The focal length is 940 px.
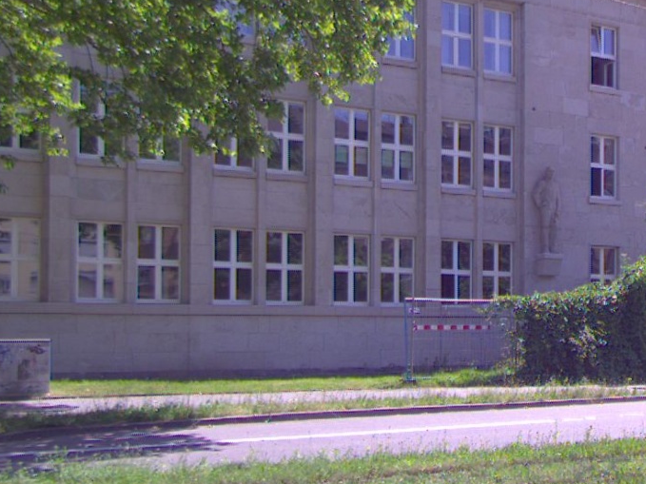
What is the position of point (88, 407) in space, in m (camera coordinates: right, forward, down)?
(-3.35, 14.67, 2.36)

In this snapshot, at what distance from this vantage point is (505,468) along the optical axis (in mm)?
8015

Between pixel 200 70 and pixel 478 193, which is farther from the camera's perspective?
pixel 478 193

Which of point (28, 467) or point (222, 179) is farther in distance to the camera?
point (222, 179)

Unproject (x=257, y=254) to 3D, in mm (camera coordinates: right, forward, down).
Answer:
(-1663, 26467, 330)

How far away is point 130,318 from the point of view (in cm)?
2515

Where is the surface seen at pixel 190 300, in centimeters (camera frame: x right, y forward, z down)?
(-328, 2558, 150)

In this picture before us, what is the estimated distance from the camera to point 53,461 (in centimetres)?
881

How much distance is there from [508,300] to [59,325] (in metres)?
11.1

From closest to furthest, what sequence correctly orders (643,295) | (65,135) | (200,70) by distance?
(200,70), (643,295), (65,135)

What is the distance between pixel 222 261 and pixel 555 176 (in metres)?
11.2

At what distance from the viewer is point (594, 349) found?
22848 mm

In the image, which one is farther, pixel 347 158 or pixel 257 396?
pixel 347 158

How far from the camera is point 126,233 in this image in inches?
1007

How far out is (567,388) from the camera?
59.7ft

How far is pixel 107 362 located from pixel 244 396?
360 inches

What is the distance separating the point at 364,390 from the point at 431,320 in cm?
1133

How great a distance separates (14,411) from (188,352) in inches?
435

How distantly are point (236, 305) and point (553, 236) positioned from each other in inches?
398

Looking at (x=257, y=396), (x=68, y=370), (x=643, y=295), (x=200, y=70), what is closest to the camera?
(x=200, y=70)

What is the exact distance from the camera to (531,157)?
28.9 meters

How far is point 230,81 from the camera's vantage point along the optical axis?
17337 millimetres

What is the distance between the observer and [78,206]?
25.6 metres
